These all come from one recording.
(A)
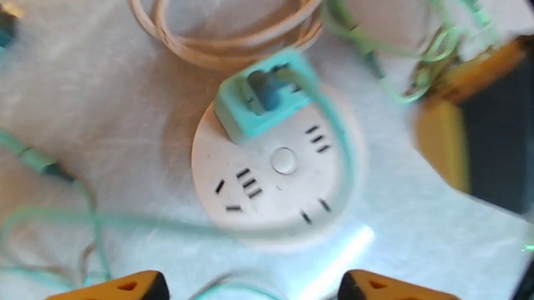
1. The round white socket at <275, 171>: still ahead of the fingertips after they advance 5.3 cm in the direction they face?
Yes.
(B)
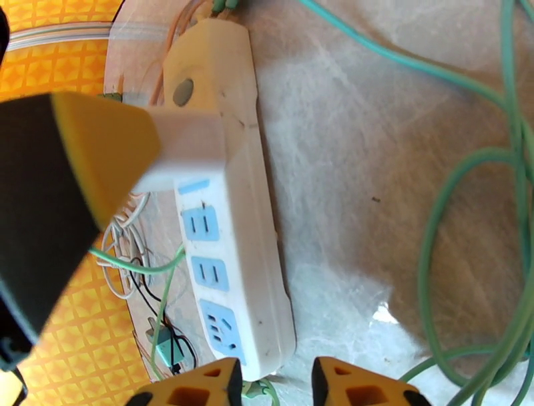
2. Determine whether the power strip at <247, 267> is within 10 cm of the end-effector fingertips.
Yes.
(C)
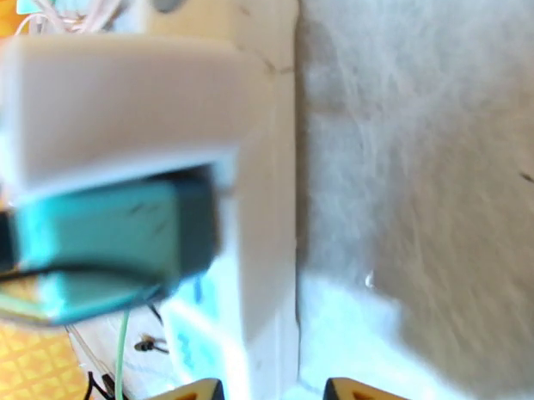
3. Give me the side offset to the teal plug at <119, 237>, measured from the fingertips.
3.4 cm to the left or so.
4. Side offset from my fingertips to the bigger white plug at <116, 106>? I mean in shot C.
Maybe 3.0 cm to the left.
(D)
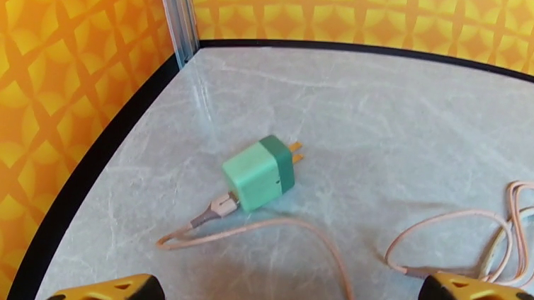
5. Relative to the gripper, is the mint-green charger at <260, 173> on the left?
Yes.
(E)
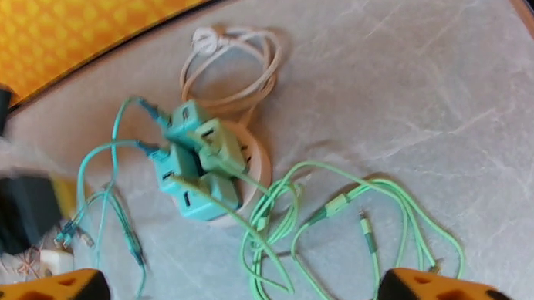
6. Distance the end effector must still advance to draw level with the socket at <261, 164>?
Around 18.6 cm forward.
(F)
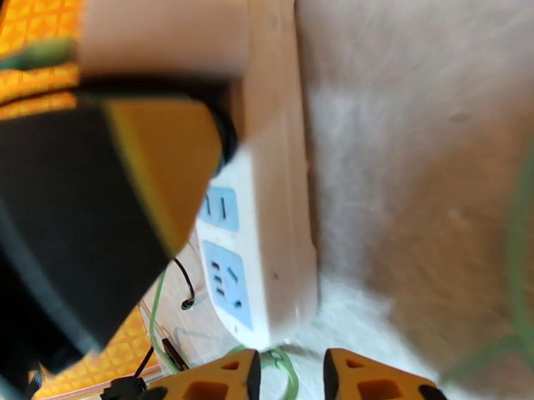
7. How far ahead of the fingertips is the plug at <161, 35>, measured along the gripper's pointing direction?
1.4 cm from the fingertips.
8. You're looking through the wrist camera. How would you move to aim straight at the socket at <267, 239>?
1.0 cm to the left and 2.7 cm up.
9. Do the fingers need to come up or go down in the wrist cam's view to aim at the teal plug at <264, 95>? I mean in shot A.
Up, in the image.
